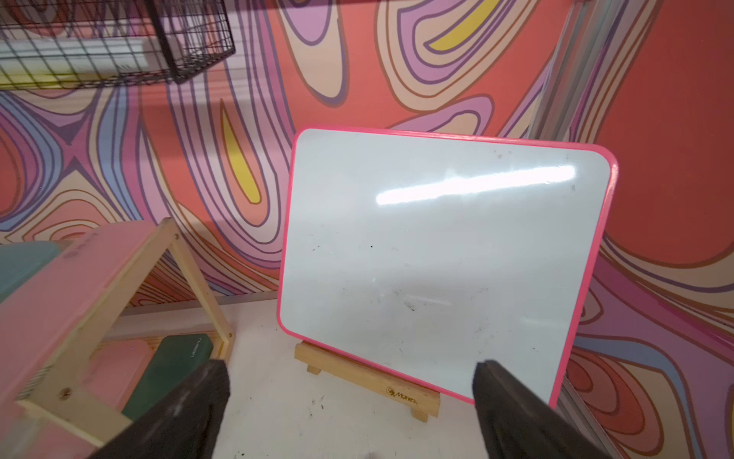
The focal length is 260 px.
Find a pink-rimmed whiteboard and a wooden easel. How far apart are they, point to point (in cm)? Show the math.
Pink-rimmed whiteboard: at (444, 233), depth ~ 29.3 cm
Wooden easel: at (378, 381), depth ~ 31.6 cm
Offset across the image ~ 18.5 cm
Depth offset = 31.6 - 29.3 = 2.3 cm
Straight-line distance = sqrt(offset across the image**2 + depth offset**2) = sqrt(18.5**2 + 2.3**2) = 18.6 cm
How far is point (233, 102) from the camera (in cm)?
35.3
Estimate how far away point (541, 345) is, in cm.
27.0
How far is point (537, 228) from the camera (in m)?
0.262
